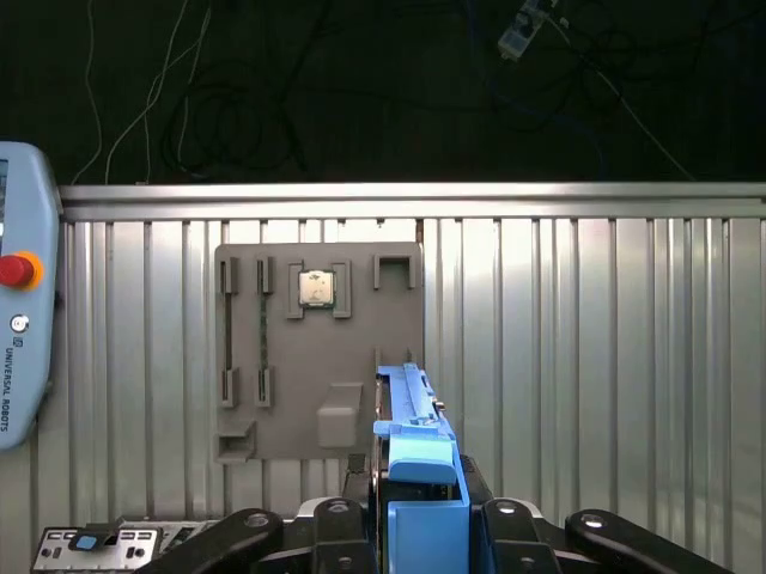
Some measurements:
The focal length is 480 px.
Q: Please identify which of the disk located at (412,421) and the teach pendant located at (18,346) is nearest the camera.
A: The closer one is the disk.
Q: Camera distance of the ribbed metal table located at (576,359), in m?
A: The ribbed metal table located at (576,359) sits about 0.484 metres away.
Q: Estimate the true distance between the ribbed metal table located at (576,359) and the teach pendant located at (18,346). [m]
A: Somewhere around 0.545 metres.
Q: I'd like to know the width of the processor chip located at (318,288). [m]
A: Just about 0.033 metres.
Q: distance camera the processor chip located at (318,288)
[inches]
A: 18.1 inches from the camera.
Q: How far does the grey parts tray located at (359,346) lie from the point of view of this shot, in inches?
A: Approximately 18.6 inches.
